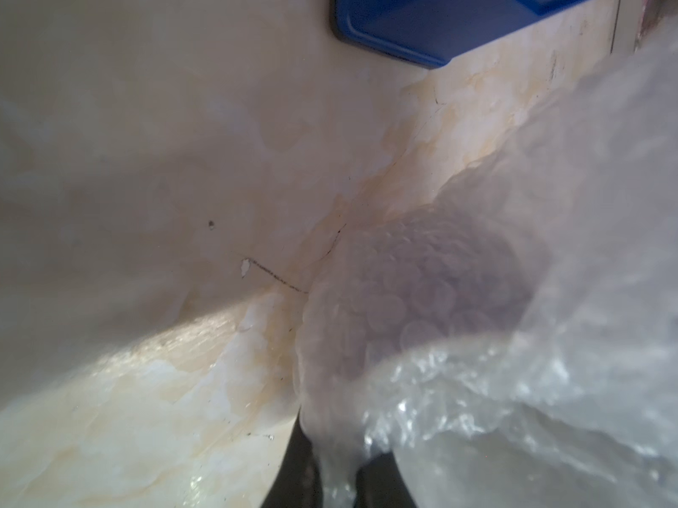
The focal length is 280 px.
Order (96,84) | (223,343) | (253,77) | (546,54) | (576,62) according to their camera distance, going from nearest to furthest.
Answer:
(96,84)
(253,77)
(223,343)
(546,54)
(576,62)

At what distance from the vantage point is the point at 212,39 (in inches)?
3.40

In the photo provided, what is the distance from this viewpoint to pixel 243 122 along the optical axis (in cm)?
9.8

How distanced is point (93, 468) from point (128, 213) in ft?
0.297

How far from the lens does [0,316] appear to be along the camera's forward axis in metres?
0.078

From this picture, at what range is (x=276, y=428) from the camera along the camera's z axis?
0.148m

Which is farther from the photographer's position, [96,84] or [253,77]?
[253,77]

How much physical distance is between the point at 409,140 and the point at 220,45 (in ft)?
0.299

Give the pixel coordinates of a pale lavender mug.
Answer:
(419, 286)

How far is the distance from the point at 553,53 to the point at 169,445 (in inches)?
11.75

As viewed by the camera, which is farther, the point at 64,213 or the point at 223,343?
the point at 223,343

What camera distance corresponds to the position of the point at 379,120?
0.129 m

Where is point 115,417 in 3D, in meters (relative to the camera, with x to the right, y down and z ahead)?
(-0.082, 0.056, 0.103)

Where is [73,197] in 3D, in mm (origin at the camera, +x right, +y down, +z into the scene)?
(-77, -15, 79)

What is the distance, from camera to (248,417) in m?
0.136

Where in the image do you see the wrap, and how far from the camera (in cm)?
(336, 466), 6.5 cm

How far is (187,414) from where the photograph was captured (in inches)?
4.64

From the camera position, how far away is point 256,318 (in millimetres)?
123

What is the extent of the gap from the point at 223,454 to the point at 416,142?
6.69 inches
